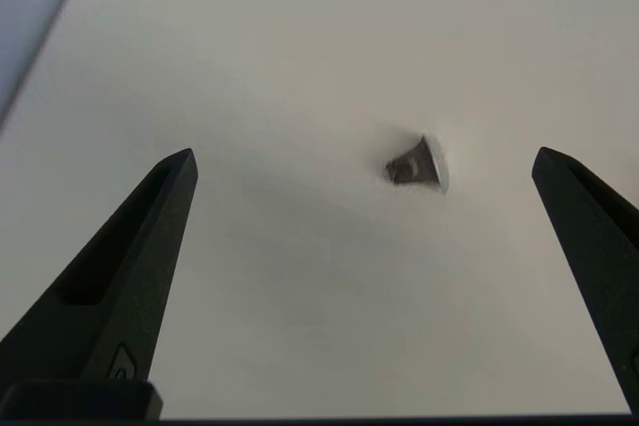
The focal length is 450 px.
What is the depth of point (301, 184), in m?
0.258
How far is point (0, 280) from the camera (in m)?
0.261
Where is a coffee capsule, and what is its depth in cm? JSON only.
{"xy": [417, 165], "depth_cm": 23.3}
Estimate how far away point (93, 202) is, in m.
0.260
